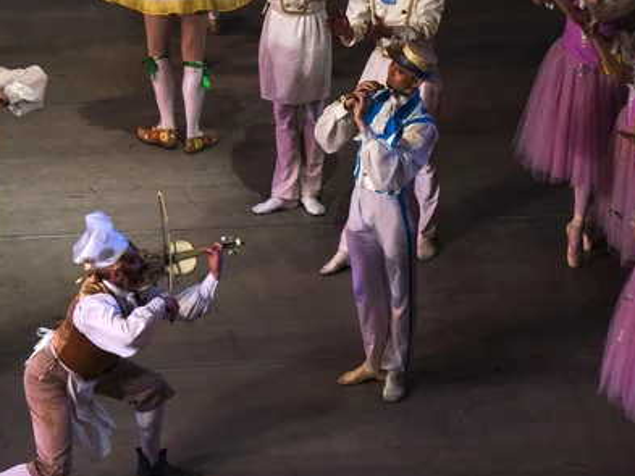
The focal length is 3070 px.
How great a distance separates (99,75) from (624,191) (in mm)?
4914

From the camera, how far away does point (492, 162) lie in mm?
15258

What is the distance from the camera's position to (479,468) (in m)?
11.0

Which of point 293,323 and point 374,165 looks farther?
point 293,323

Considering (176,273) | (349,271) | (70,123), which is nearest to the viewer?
(176,273)

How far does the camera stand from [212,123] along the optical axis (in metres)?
15.8

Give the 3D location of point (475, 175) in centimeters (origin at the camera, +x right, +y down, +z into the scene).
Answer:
(78, -31, 1502)

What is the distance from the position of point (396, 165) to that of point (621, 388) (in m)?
1.11

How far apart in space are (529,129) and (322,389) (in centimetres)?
221

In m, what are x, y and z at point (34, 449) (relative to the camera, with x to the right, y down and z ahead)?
(-1.02, 0.77, 11.09)

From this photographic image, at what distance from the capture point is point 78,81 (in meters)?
16.7

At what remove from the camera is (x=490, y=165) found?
49.9ft

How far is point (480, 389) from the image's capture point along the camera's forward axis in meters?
11.9

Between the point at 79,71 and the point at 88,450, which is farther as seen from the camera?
the point at 79,71

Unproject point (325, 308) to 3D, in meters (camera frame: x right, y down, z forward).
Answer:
(0.03, 0.30, 12.83)

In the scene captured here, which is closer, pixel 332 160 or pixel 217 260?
pixel 217 260

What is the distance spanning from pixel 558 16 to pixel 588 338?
6.16 metres

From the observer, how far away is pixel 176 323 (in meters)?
12.5

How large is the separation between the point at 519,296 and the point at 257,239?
1360 millimetres

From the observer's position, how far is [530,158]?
13539 mm

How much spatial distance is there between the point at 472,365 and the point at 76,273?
202cm

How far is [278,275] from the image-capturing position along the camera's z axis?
13274mm

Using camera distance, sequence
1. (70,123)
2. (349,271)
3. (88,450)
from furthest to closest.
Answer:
(70,123)
(349,271)
(88,450)
